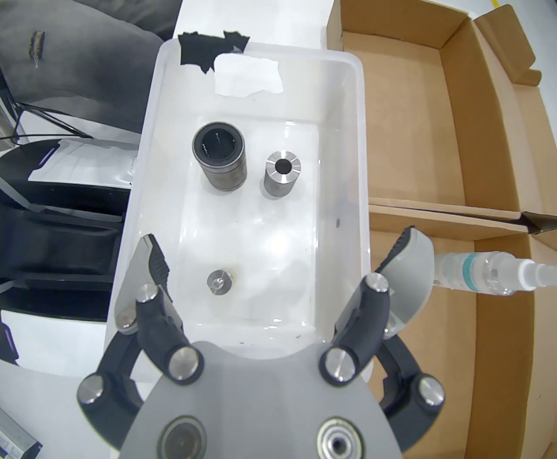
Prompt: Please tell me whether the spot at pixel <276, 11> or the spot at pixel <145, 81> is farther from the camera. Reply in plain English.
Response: The spot at pixel <145, 81> is further away.

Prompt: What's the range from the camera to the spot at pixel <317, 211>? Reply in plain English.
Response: Somewhere near 0.273 m.

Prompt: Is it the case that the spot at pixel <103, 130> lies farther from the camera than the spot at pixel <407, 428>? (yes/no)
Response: yes

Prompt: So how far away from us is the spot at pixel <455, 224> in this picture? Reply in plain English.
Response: Maybe 0.210 m.

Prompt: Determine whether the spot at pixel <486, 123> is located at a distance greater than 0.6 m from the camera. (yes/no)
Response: no

